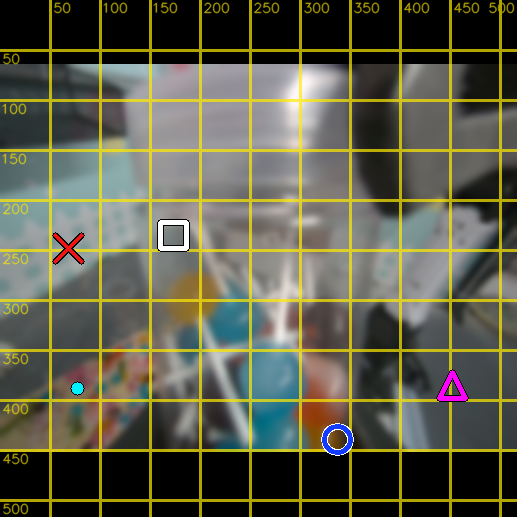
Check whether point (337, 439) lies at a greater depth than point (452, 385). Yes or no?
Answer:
No
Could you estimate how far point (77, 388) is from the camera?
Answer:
14.4 in
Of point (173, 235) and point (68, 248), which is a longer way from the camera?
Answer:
Point (68, 248)
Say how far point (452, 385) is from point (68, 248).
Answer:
38.5 in
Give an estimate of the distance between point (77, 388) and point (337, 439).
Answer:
18.7 in
